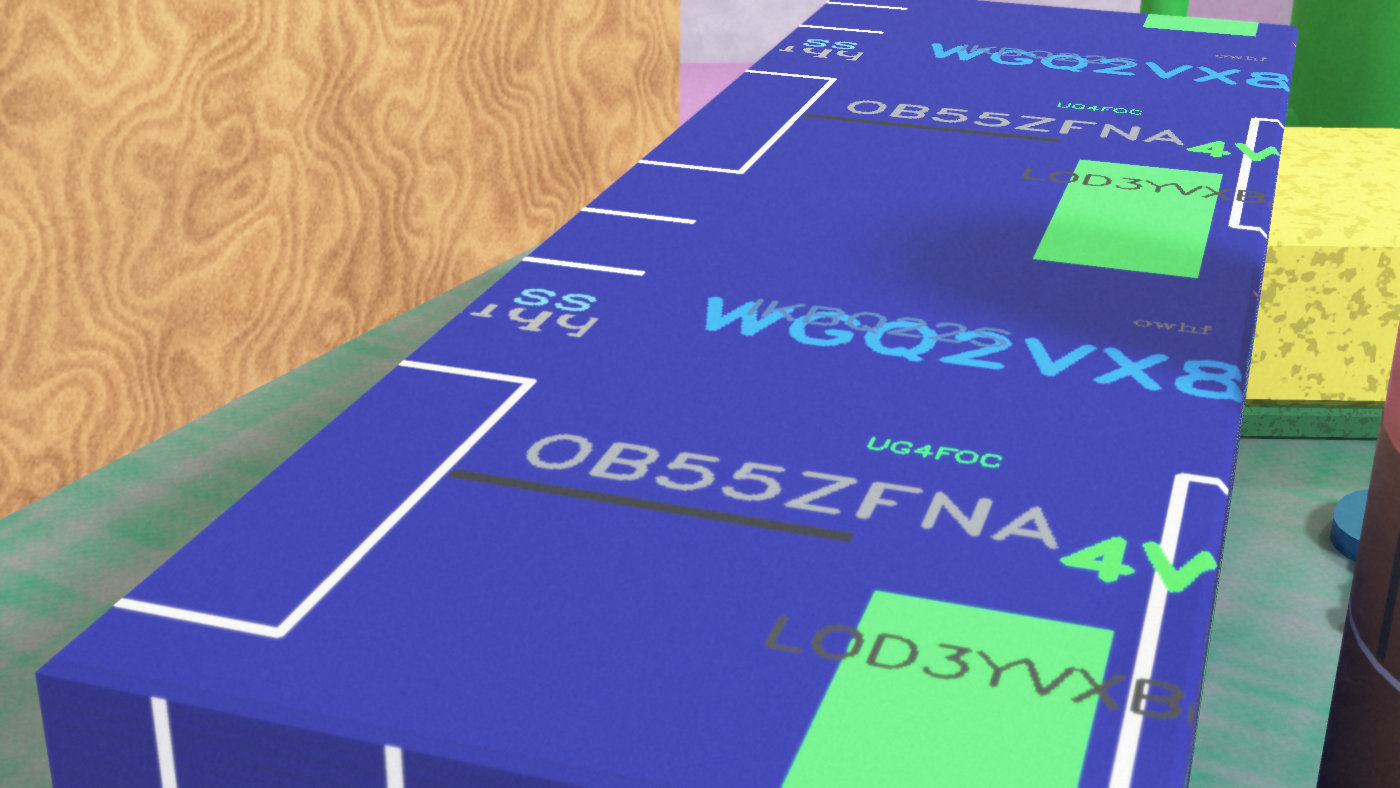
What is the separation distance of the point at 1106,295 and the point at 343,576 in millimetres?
85

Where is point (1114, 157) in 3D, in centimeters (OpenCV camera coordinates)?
(4.9, -2.8, 22.6)

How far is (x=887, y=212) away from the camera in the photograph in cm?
20.7

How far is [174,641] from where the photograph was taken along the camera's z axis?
0.126 meters

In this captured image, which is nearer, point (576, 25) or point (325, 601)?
point (325, 601)

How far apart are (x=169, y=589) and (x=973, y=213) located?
0.105 metres

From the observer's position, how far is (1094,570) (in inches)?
5.34

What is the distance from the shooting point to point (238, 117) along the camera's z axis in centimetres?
51.9

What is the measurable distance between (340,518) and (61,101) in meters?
0.357

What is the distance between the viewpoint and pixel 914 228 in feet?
0.663

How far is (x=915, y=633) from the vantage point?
0.128 m

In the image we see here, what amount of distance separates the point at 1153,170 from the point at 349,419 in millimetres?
108

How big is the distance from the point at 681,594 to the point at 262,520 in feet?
0.107

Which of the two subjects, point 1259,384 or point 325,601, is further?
point 1259,384

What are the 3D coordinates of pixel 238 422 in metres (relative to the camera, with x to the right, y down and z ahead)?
(-0.080, 0.005, 0.331)

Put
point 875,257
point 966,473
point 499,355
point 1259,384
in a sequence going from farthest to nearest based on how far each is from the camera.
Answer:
point 1259,384, point 875,257, point 499,355, point 966,473

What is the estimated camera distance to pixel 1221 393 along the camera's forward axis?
0.538 feet

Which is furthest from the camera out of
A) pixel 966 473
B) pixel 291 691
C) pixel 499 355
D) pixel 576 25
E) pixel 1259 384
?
pixel 576 25

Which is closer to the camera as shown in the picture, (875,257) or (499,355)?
(499,355)

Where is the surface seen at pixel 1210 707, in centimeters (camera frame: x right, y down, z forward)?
(6.8, 4.2, 25.4)

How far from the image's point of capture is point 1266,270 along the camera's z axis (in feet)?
1.036

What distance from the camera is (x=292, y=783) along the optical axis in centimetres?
12.0

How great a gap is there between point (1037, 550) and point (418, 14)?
471 millimetres
